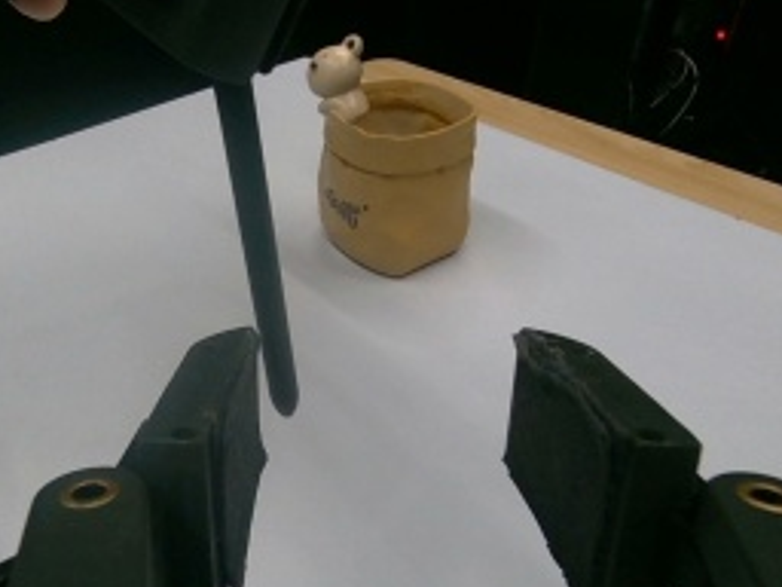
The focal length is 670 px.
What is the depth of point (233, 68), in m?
0.118
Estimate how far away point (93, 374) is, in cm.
30.0
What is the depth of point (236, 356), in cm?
9.5
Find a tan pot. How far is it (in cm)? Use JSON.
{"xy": [395, 154], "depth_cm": 30.0}
